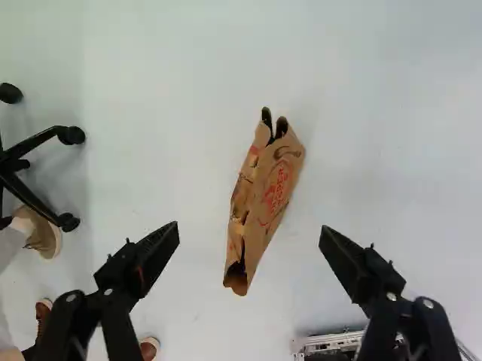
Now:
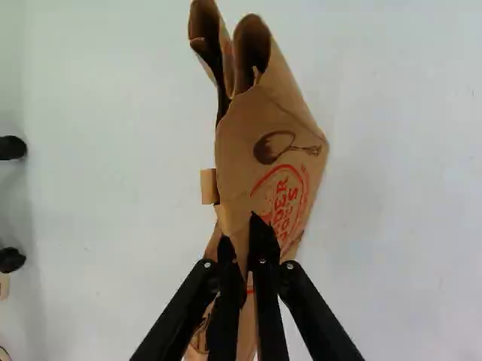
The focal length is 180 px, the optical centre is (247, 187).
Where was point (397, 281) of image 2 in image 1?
[350, 229]
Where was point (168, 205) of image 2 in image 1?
[197, 178]
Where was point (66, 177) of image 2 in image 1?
[120, 157]
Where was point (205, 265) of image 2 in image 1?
on the gripper
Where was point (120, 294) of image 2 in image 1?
hidden
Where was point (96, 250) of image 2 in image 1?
[142, 211]
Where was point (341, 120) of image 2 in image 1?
[316, 122]
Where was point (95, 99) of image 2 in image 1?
[145, 101]
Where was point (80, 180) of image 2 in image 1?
[132, 160]
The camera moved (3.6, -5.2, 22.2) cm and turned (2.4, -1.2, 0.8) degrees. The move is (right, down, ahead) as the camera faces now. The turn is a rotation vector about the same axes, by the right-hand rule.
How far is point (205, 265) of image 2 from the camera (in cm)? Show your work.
Match in image 1: it moves with the camera, so can't triangulate
Depth by eye ≈ 12.4 cm
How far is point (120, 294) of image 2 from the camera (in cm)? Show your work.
Match in image 1: hidden, so can't triangulate
Depth by eye ≈ 55.5 cm
